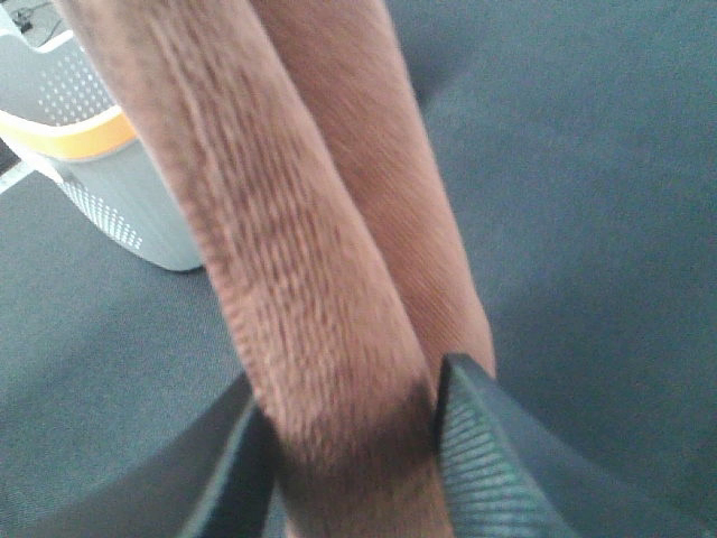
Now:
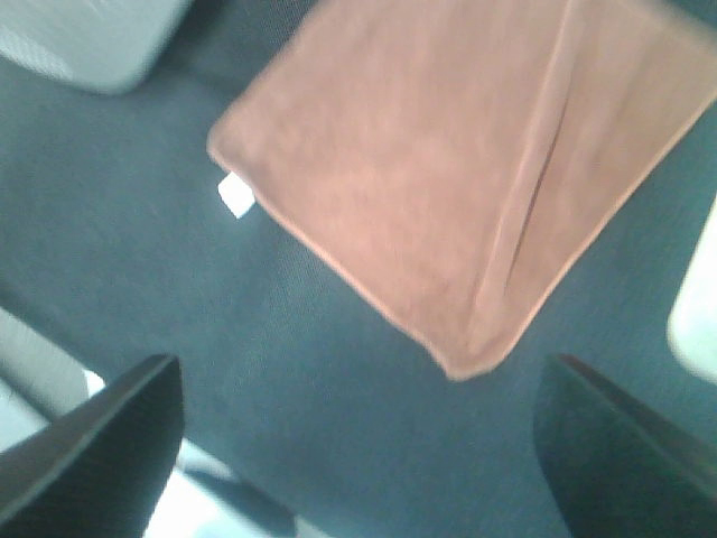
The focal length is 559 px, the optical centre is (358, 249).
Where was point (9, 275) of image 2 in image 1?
out of view
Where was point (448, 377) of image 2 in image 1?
out of view
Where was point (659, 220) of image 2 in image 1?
out of view
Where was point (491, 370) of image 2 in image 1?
out of view
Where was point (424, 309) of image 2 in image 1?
out of view
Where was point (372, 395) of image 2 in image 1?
out of view
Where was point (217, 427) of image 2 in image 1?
out of view
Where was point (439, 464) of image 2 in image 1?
out of view
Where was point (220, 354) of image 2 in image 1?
out of view
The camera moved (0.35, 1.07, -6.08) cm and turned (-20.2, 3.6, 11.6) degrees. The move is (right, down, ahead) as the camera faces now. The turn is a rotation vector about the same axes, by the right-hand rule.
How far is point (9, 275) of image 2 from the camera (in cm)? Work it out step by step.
Same point in image 1: out of view, so can't triangulate
Depth by eye ≈ 54.6 cm
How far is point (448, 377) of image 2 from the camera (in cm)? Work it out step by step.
Same point in image 1: out of view, so can't triangulate
Depth by eye ≈ 43.8 cm
